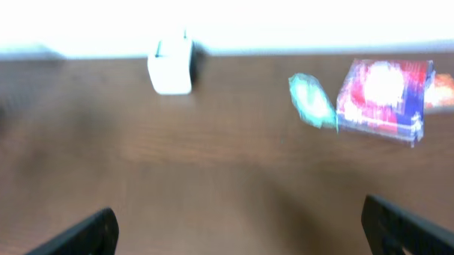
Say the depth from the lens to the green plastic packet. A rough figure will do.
17 inches
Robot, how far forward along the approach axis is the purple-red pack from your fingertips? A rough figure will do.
12 inches
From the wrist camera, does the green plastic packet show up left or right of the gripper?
right
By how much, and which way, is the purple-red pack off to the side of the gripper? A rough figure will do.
right by 9 inches
